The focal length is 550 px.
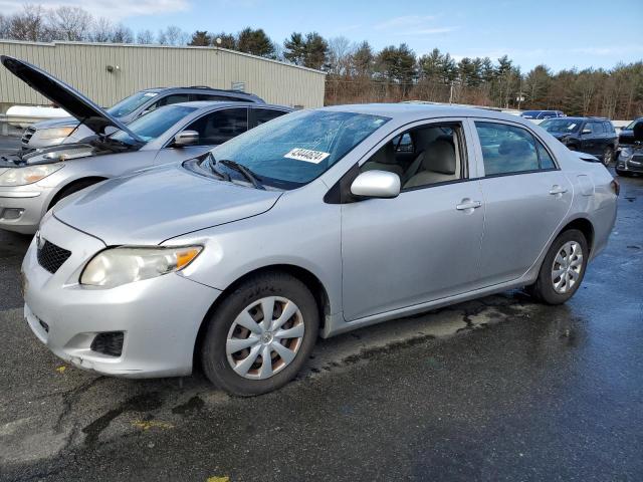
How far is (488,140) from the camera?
414 cm

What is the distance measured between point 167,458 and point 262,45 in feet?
228

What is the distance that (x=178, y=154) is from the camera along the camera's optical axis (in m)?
5.95

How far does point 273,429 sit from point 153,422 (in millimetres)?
615

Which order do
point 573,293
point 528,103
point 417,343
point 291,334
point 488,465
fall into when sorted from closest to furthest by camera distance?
1. point 488,465
2. point 291,334
3. point 417,343
4. point 573,293
5. point 528,103

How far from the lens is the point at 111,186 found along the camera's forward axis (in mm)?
3537

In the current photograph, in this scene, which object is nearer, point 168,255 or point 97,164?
point 168,255

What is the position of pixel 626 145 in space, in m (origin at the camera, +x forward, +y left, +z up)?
(17.19, -9.44, 2.97)

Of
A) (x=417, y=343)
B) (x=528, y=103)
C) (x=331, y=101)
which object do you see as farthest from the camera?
(x=528, y=103)

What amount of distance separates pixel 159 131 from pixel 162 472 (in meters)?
4.65

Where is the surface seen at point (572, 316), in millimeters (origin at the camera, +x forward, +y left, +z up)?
(4691, -2119, -641)

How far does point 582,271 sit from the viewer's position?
489 cm

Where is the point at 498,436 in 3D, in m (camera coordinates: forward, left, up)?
(2.86, -0.91, -1.01)

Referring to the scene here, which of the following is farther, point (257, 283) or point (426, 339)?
point (426, 339)

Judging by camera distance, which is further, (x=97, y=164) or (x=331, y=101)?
(x=331, y=101)

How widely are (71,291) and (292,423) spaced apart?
1287mm

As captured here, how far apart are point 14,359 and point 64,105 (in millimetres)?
2939

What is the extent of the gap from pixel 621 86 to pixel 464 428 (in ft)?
257

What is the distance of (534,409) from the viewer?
124 inches

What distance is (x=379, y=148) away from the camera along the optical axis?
349 cm

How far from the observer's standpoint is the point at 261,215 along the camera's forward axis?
2963mm

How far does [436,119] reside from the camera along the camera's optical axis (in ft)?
12.8

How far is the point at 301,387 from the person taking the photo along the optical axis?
3266 millimetres
